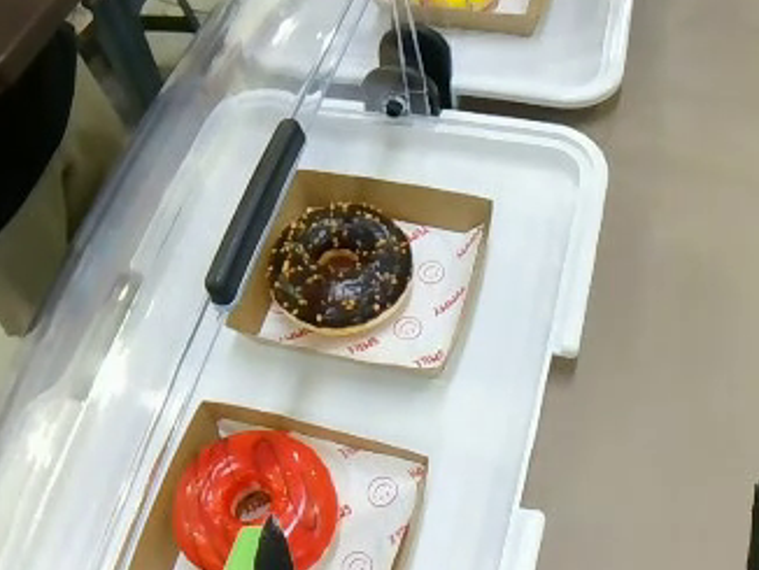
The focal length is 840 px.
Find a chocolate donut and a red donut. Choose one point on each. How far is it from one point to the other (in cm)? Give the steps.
Chocolate donut: pixel (341, 261), depth ≈ 53.5 cm
Red donut: pixel (257, 473), depth ≈ 45.2 cm
Offset in the image plane ≈ 12.4 cm
Depth offset = 53.5 - 45.2 = 8.3 cm
Straight-line distance = √(offset in the image plane² + depth offset²) = √(12.4² + 8.3²) = 14.9 cm
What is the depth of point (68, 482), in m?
0.314
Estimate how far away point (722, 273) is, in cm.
54.6
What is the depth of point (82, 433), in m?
0.325
